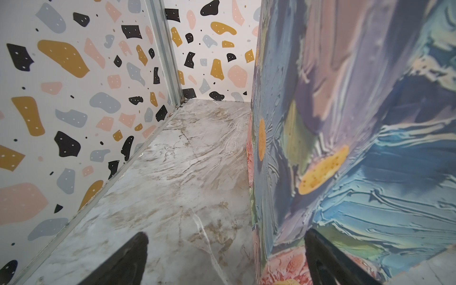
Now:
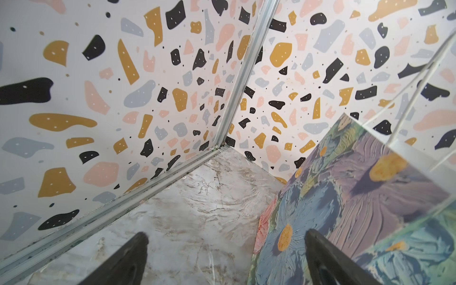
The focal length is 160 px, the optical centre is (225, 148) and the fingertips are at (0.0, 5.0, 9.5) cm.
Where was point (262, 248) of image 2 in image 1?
[254, 175]
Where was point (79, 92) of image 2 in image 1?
out of view
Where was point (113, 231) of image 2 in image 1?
[55, 262]
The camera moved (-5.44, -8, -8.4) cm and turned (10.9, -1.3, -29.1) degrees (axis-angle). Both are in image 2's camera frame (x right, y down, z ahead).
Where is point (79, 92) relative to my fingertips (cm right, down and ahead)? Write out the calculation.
Same point in image 1: out of view, so can't triangulate
Depth ≈ 20.7 cm
Right of the camera ≈ -19.0 cm
Down from the camera ≈ -6.9 cm
From the fingertips = (right, down, depth) − fingertips = (-19.0, -6.9, 20.7) − (0.0, 5.0, 9.5) = (-19.0, -11.9, 11.2) cm
Between the fingers? no
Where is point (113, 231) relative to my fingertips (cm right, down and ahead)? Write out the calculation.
Same point in image 1: (55, 262)
Lens distortion: small
Without the rotation = (55, 262) rotated by (-10.9, 1.3, 29.1) degrees = (1, 197)
Parallax in x = 1 − 113 = -112 px
Pixels from centre = 1 − 225 = -224 px
Depth = (focal length × move right − pixels from centre × move ahead) / parallax = (160 × (-5.44) − (-224) × (-8.4)) / (-112) = (-870.4 − 1881.6) / (-112) = -2752 / (-112) = 24.6 cm
Right of the camera ≈ -17.3 cm
Down from the camera ≈ 12.0 cm
From the fingertips = (right, down, depth) − fingertips = (-17.3, 12.0, 24.6) − (0.0, 5.0, 9.5) = (-17.3, 7.0, 15.1) cm
Between the fingers? no
